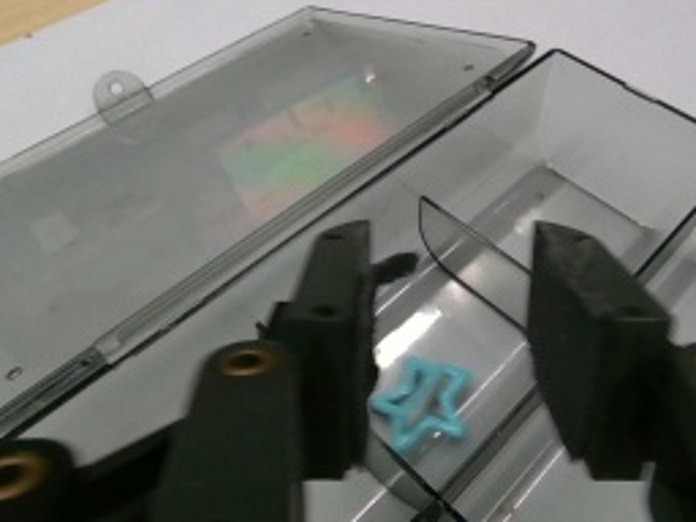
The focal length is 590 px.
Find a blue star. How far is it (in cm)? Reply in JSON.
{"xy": [417, 406], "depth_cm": 15.5}
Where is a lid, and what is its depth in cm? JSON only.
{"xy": [47, 265], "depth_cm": 18.4}
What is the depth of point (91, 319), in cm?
17.3
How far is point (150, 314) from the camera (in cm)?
12.2
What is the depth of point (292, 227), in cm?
13.8
